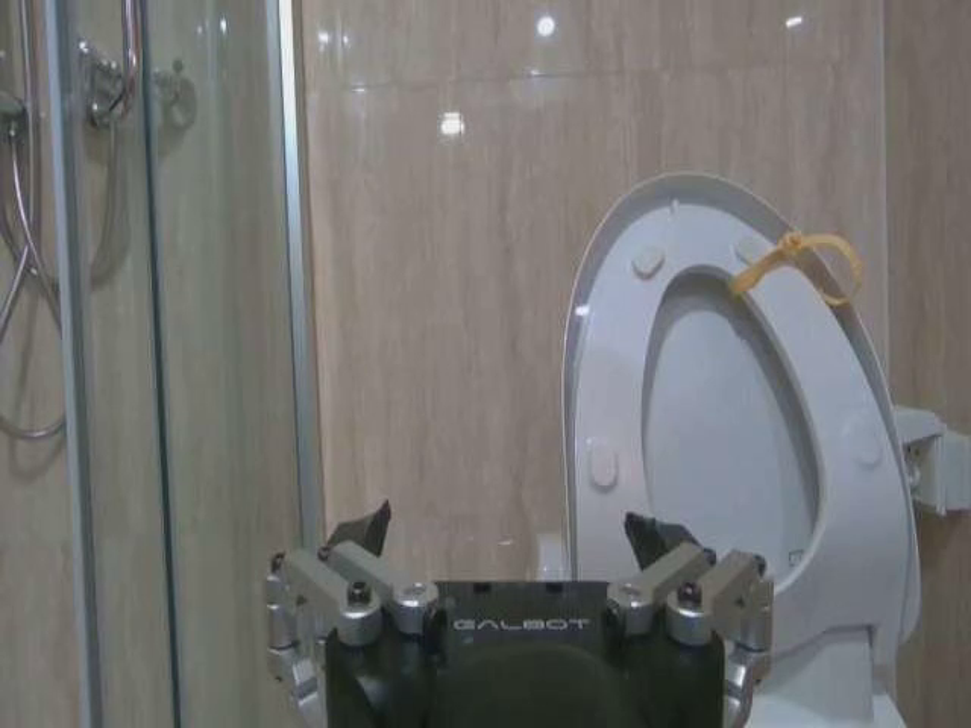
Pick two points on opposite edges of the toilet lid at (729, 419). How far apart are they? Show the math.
Physical span ≈ 36.8 cm
Opposite edges: (564, 426), (887, 414)
Apparent span = √((887 − 564)² + (426 − 414)²) = 323 px
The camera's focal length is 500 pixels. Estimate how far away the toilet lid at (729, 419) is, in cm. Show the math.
Depth = focal length × physical span / apparent span = 500 × 36.8 / 323 = 57.0 cm
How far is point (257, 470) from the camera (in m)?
0.77
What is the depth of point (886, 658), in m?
0.55
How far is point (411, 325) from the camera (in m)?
0.91
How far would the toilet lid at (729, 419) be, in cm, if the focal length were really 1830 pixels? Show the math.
Depth = focal length × physical span / apparent span = 1830 × 36.8 / 323 = 208.5 cm
